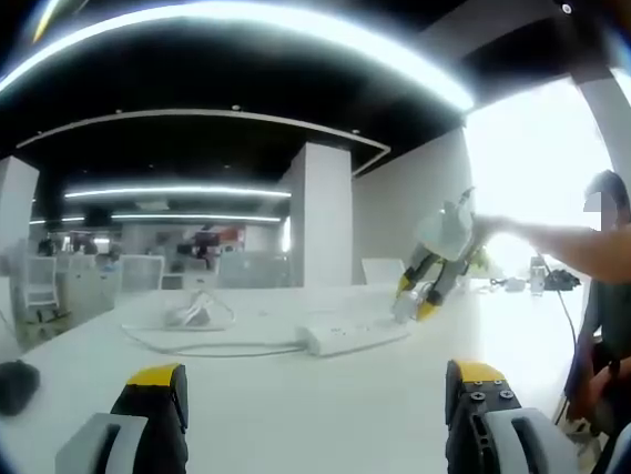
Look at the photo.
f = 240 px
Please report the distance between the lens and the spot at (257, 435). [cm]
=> 12 centimetres
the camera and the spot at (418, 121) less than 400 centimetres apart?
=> yes
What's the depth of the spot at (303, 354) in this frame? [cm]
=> 30 centimetres
